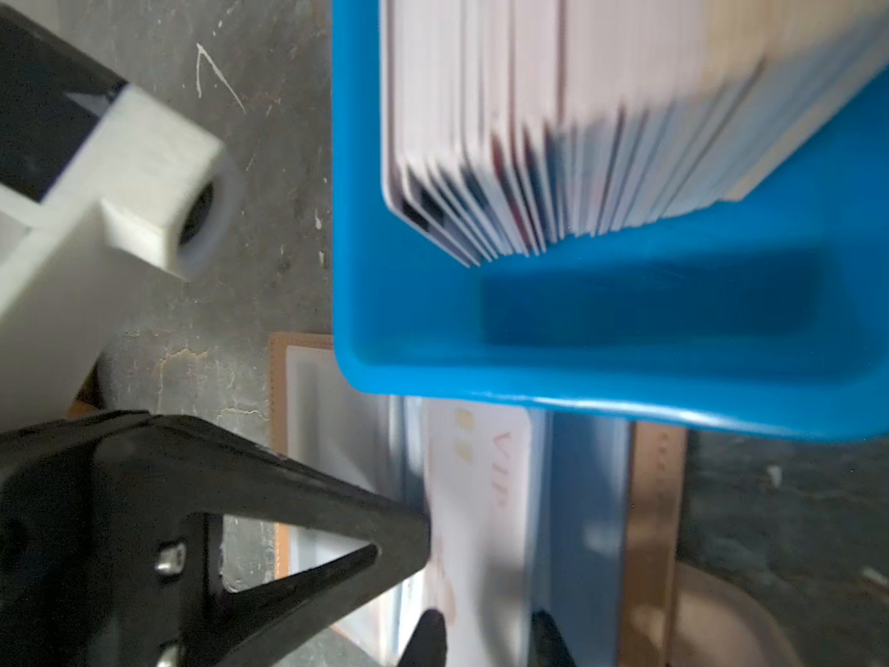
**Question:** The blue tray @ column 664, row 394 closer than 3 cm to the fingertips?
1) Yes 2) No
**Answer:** 2) No

